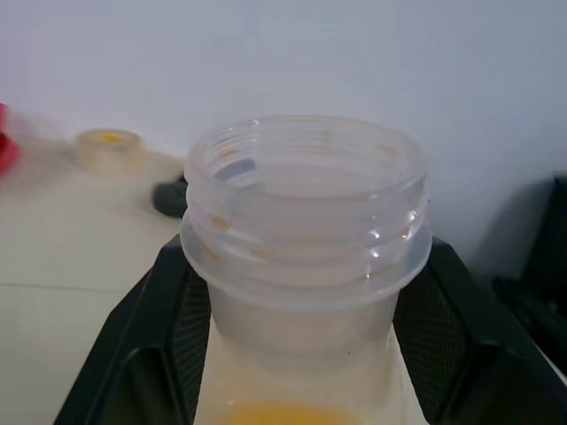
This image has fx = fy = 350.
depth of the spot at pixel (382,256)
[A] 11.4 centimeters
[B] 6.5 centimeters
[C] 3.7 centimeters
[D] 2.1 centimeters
B
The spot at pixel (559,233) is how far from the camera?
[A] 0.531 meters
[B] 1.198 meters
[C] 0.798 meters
C
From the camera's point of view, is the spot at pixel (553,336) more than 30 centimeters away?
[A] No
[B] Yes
B
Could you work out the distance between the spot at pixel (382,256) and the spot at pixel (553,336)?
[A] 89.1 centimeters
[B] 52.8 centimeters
A
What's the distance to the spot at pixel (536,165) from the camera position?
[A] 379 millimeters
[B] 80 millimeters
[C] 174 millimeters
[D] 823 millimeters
D
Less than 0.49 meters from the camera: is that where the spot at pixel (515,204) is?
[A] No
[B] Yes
A
